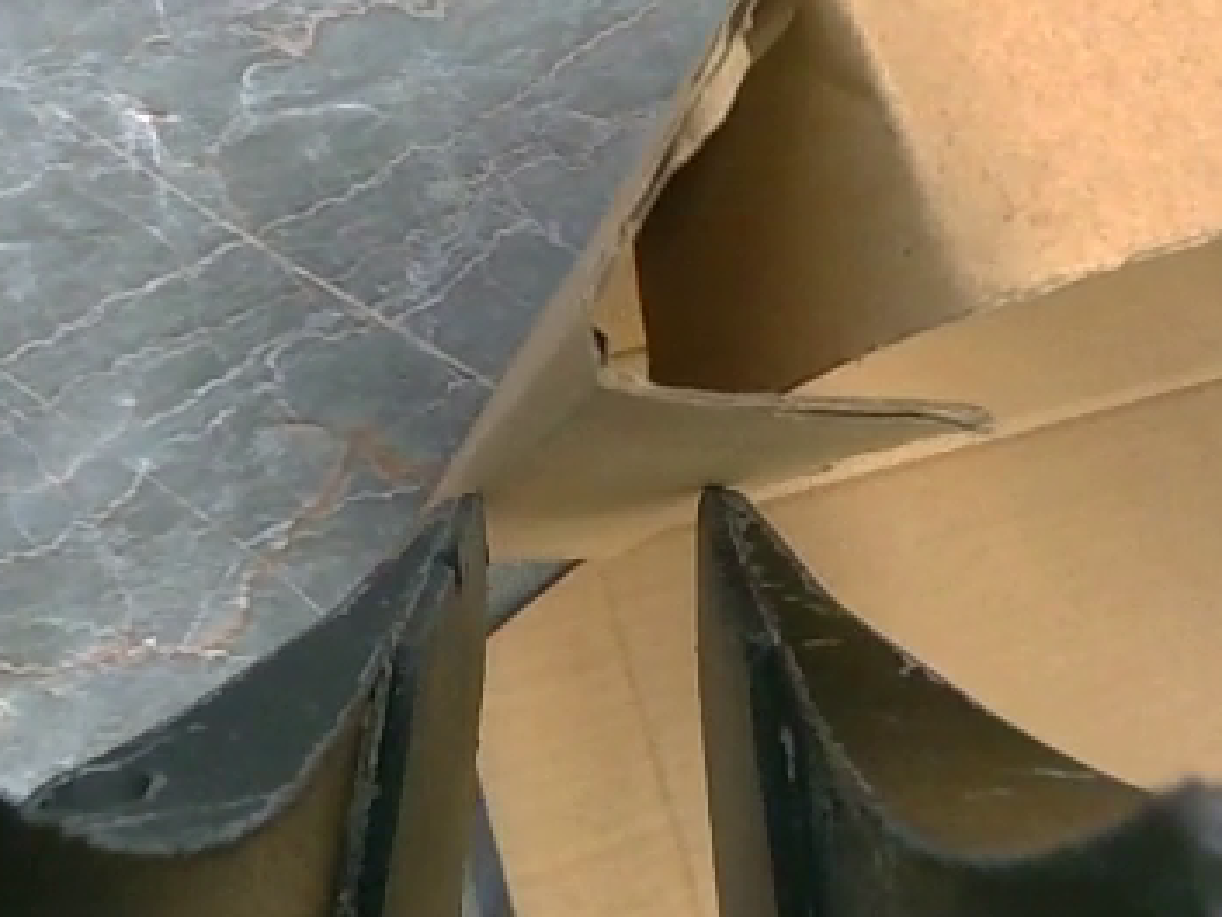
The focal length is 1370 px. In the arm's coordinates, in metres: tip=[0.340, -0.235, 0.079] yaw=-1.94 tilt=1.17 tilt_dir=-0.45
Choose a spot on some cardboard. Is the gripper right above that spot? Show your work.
Cardboard: pixel (1067, 248)
Going straight down, the gripper lands at: (510, 603)
Offset right in the image ~ 0.018 m
Offset up in the image ~ 0.008 m
Image right, in the arm's axes = (cos(yaw), sin(yaw)) = (cos(-1.94), sin(-1.94)) = (-0.361, -0.933)
Image up, in the arm's axes = (-sin(yaw), cos(yaw)) = (0.933, -0.361)
Move = offset right * image right + offset up * image up = 0.018 * (-0.361, -0.933) + 0.008 * (0.933, -0.361) = (0.001, -0.020) m
Target = tip + move = (0.340, -0.235) + (0.001, -0.020) = (0.341, -0.255) m
Distance to move = sqrt(0.001**2 + (-0.020)**2) = 0.02002 m
Lined up (within 0.02 m)? 0.02002 >= 0.02, so no
